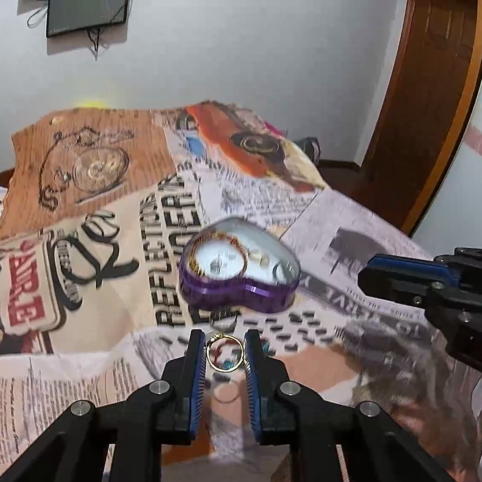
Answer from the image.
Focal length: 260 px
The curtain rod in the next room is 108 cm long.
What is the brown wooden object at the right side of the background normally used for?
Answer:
Closing off a doorway
What gripper opening do I need for the purple heart-shaped tin @ x=270, y=295? [centimetres] Number only.
Answer:
10.1
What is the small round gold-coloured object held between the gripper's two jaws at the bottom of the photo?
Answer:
A ring
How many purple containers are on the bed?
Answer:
There is one purple container on the bed.
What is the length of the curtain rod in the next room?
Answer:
The curtain rod in the next room is 108 cm long.
Let me know the depth of the bedspread @ x=78, y=381. [centimetres] Number only.
Answer:
16.1
